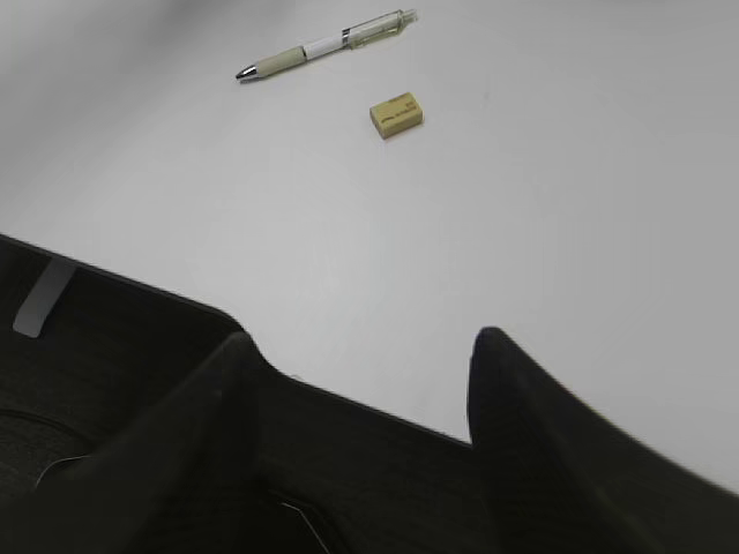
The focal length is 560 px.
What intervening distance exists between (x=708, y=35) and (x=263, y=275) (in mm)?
359

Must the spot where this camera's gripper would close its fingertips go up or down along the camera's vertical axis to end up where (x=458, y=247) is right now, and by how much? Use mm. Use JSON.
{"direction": "up", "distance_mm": 30}

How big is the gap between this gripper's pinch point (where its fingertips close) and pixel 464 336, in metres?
0.215

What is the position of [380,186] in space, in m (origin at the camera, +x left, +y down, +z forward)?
(-0.006, -0.046, 0.374)

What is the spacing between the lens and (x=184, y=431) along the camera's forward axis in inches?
3.21

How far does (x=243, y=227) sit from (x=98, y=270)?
0.312 feet

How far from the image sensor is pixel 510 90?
0.401m

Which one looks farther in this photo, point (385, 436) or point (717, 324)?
point (385, 436)

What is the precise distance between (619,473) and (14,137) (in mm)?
456

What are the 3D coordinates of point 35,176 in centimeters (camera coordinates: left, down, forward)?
(23.1, -5.5, 39.2)

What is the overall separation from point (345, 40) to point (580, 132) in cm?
18.1

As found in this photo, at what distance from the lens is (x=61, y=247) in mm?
368

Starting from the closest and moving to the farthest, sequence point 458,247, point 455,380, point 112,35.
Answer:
1. point 455,380
2. point 458,247
3. point 112,35

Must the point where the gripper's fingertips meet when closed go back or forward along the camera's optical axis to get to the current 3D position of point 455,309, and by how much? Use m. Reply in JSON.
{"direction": "forward", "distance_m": 0.214}

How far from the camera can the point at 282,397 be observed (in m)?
1.062

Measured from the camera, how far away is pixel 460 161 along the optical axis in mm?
378

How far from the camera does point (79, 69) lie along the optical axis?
43.1 cm

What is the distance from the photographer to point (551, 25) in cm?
42.5

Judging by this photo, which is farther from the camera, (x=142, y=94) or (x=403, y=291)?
(x=142, y=94)

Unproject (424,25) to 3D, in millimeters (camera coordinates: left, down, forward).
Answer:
(-40, -174, 431)

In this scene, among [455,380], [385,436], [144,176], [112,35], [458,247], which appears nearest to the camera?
[455,380]

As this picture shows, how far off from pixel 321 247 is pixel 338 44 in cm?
16.5

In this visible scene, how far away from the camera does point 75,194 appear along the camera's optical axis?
1.261 ft

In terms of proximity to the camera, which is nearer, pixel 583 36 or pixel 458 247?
pixel 458 247

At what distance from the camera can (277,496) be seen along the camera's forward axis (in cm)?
99.0

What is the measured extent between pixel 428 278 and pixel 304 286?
76 mm

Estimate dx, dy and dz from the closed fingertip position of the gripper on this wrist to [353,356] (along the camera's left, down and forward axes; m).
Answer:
(0.009, 0.033, 0.206)
